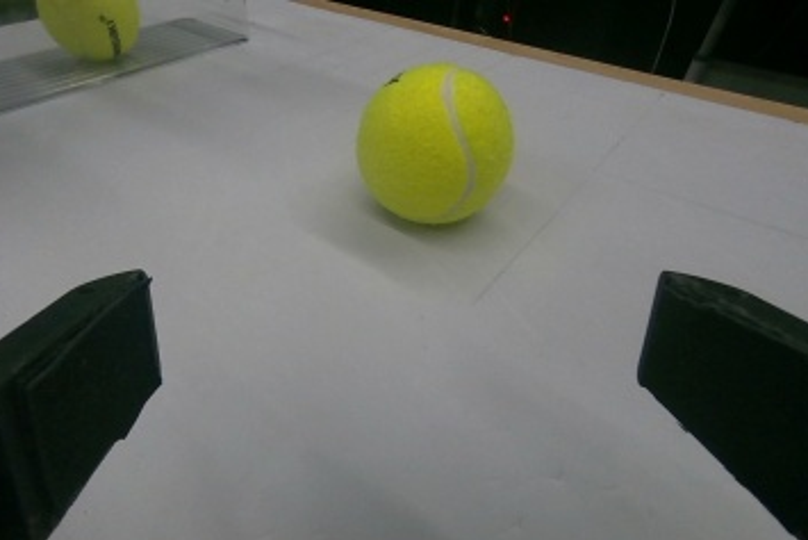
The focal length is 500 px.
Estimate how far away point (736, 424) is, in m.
0.07
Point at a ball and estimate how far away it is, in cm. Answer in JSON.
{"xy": [435, 142], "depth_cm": 18.2}
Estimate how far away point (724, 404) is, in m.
0.07
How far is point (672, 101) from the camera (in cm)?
33.9
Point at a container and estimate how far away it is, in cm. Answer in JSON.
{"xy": [44, 69], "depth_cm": 32.9}
